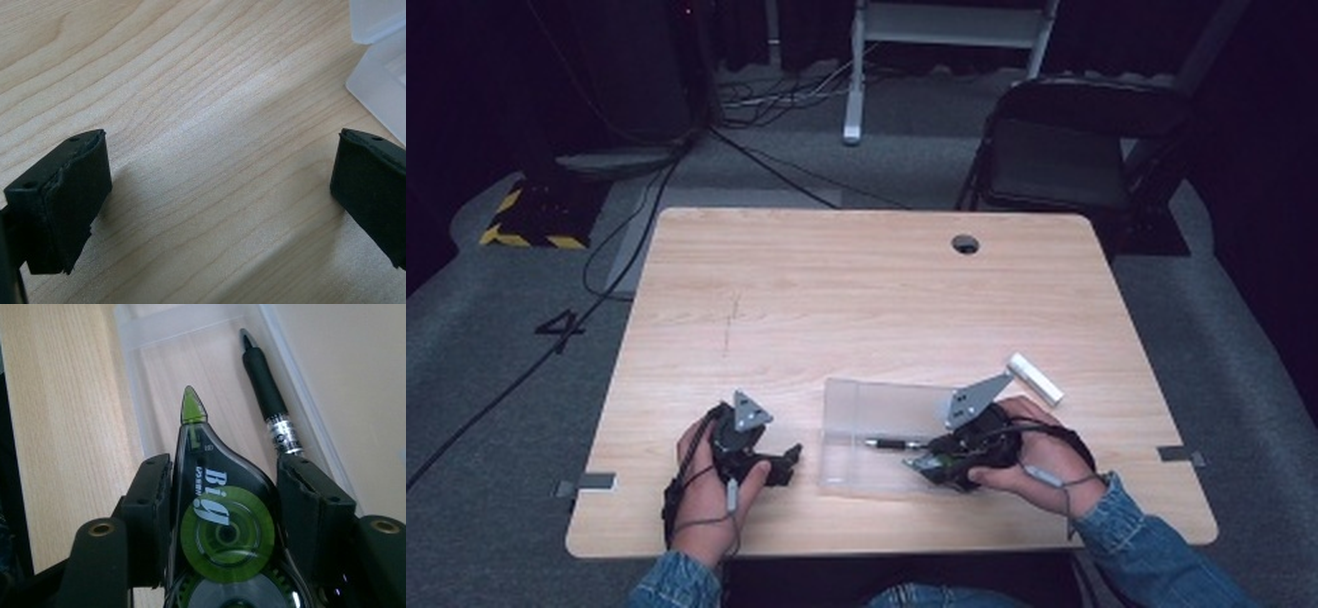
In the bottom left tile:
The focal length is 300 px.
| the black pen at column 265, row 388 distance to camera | 143 millimeters |
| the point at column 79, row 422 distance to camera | 158 millimeters |
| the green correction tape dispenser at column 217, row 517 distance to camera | 86 millimeters |
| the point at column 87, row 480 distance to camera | 147 millimeters |
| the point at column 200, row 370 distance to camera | 160 millimeters |
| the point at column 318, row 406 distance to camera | 147 millimeters |
